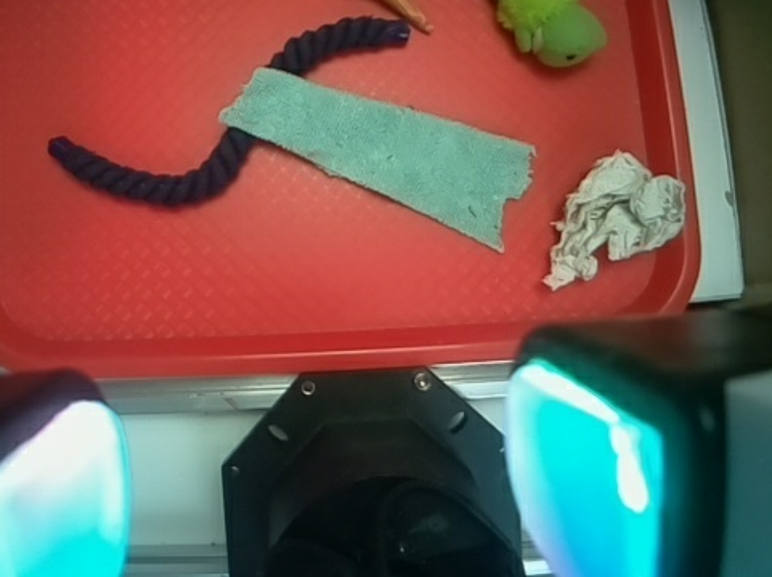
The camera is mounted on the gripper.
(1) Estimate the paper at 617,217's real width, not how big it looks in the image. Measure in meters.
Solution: Around 0.066m across.
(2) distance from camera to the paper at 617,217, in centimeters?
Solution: Estimated at 27.1cm.
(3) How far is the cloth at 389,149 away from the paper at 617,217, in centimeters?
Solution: About 12.4cm, straight-line.
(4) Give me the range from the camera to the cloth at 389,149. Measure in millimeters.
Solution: Roughly 290mm from the viewpoint.
